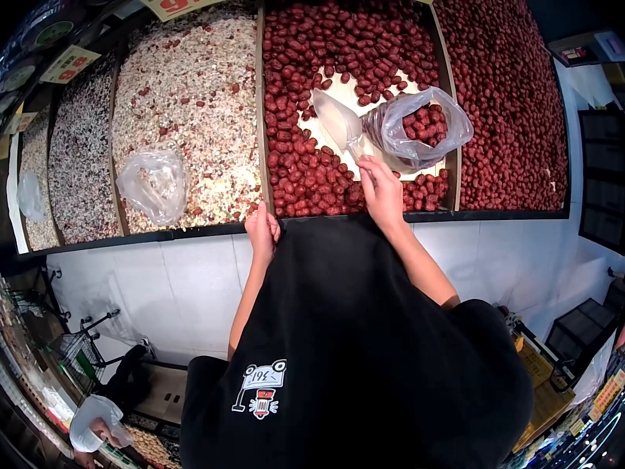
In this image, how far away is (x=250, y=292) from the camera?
490 millimetres

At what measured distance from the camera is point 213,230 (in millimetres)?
613

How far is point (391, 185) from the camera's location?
1.343 ft

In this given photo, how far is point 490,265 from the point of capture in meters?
1.57

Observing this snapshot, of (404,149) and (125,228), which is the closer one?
(404,149)

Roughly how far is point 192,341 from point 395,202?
188.0 cm

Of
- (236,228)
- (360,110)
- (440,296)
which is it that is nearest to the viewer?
(440,296)

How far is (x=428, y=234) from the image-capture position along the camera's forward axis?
1.48 metres

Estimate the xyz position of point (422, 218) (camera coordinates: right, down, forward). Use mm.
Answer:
(293, -46, 596)

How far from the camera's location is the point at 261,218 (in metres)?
0.52

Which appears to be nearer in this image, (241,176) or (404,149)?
(404,149)

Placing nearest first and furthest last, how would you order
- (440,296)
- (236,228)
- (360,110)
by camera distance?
1. (440,296)
2. (360,110)
3. (236,228)

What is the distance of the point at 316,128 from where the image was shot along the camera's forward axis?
1.900 feet

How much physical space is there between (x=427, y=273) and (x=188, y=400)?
46.5cm

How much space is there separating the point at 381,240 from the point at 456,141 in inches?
10.53

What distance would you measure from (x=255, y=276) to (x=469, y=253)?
1.65 meters

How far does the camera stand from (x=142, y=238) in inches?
24.38

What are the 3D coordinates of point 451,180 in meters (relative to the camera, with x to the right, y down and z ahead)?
(0.384, -0.154, 0.574)

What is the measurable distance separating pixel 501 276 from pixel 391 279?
195.6 cm

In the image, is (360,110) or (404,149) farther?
(360,110)

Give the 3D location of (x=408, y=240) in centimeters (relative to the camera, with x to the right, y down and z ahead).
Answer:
(18.6, 1.1, 44.1)

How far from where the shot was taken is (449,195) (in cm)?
60.3

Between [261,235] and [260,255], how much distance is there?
42 millimetres
